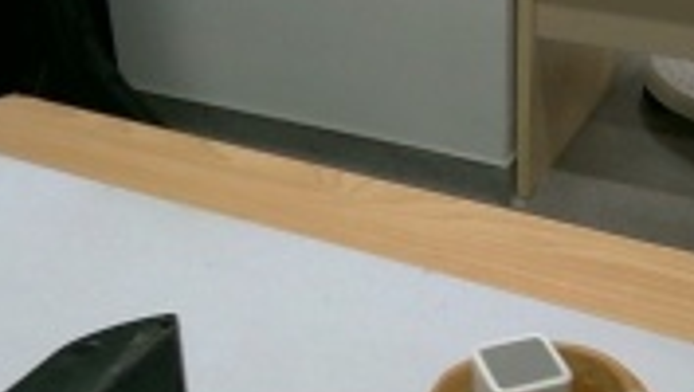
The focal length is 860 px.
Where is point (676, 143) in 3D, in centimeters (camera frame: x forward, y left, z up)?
(181.4, -72.3, 12.0)

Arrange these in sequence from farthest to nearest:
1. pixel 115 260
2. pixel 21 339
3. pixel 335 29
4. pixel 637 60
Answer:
pixel 637 60, pixel 335 29, pixel 115 260, pixel 21 339

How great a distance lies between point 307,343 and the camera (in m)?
0.37

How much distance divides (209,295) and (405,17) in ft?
4.01

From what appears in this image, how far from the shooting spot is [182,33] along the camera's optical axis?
184.4 cm

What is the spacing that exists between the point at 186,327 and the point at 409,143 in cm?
132.2

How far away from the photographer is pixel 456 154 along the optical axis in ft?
5.39

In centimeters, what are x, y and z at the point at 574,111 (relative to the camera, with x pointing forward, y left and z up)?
(179.8, -48.6, 18.1)

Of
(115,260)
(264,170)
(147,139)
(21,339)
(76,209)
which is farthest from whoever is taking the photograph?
(147,139)

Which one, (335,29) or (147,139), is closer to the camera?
(147,139)

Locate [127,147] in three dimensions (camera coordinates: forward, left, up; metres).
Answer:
(0.594, 0.140, 0.030)

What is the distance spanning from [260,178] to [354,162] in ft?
3.94

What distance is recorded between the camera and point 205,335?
0.38 m

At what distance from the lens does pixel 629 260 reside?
16.83 inches

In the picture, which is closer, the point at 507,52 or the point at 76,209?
the point at 76,209

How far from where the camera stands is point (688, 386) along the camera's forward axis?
1.045 feet

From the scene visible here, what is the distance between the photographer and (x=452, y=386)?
0.23m

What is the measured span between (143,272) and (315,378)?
0.12 m

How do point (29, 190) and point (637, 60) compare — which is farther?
point (637, 60)

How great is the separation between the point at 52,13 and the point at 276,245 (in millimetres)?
1246

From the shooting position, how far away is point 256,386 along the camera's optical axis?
348 mm

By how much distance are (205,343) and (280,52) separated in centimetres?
140.7

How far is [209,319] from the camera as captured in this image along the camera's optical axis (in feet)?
1.28
